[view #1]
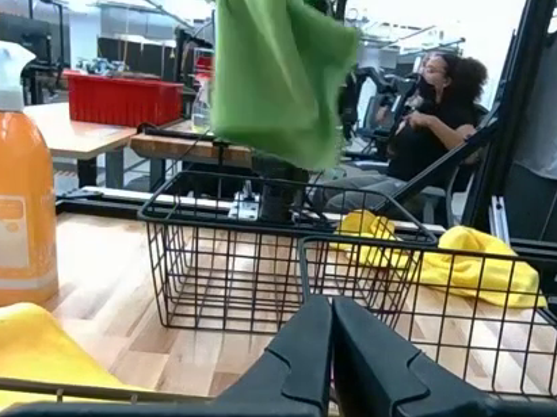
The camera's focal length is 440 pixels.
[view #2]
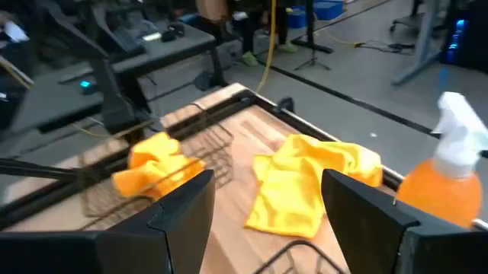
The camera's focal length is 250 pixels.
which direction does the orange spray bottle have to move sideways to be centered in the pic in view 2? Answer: Left.
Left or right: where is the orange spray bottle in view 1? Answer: Left.
